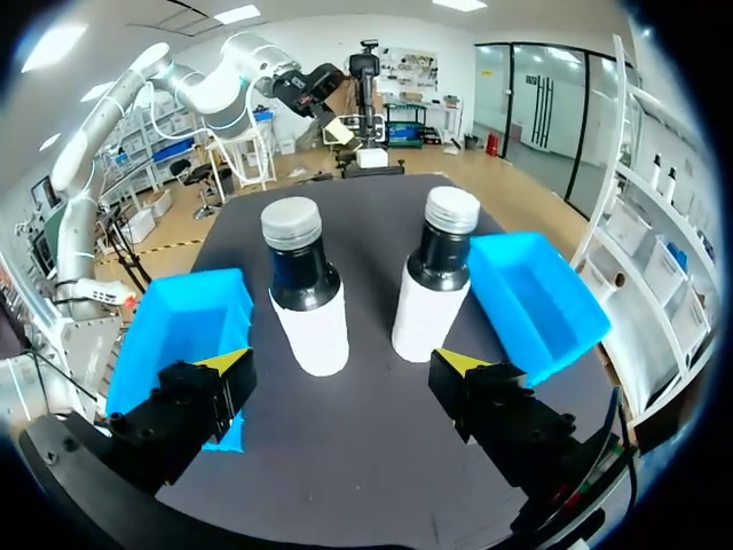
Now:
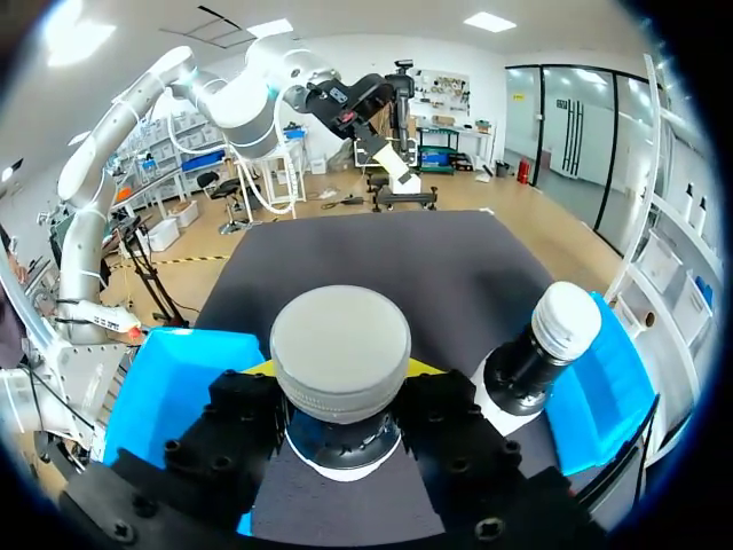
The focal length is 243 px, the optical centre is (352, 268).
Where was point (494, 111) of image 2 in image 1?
[462, 87]
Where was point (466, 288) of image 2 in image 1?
[417, 234]
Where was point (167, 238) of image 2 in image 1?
[144, 230]
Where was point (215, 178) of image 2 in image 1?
[187, 165]
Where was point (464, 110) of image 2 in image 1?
[432, 86]
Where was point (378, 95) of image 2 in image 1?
[331, 80]
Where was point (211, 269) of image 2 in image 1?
[189, 253]
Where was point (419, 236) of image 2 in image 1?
[377, 197]
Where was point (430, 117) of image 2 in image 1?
[397, 93]
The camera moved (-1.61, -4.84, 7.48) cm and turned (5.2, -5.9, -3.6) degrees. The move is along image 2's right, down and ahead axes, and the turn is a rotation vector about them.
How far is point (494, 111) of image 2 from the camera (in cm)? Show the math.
Match in image 1: (462, 87)
Lens distortion: too large to triangulate
Depth ≈ 323.2 cm
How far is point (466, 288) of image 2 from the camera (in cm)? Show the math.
Match in image 1: (417, 234)
Lens distortion: too large to triangulate
Depth ≈ 38.1 cm
